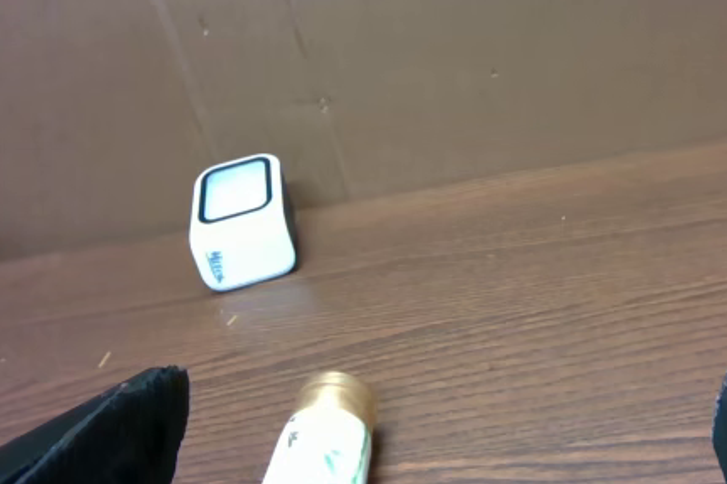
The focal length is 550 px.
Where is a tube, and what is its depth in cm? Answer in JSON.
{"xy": [319, 467], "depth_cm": 26.5}
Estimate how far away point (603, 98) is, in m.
0.607
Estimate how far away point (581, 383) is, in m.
0.337
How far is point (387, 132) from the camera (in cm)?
63.5
